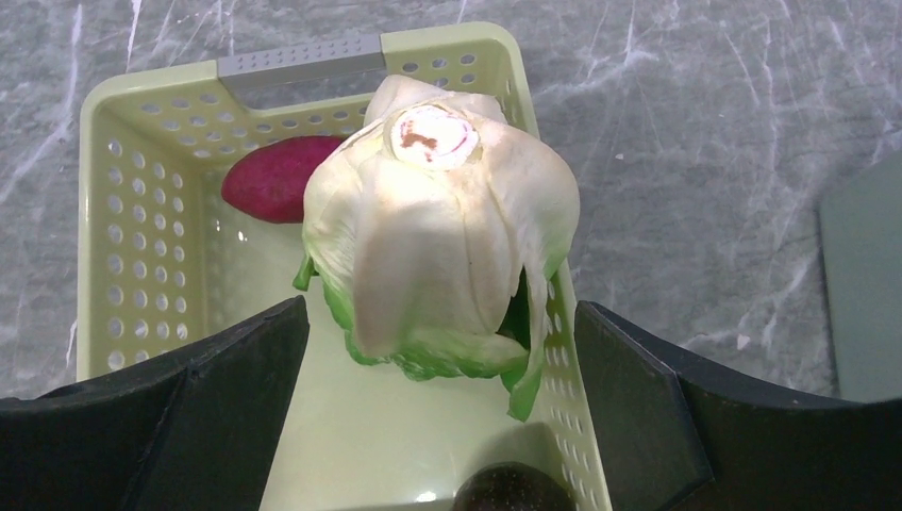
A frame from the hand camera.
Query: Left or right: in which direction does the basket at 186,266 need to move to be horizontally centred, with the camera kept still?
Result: right
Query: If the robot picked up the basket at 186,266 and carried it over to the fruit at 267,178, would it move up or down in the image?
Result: up
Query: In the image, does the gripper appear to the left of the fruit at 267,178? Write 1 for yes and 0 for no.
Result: 0
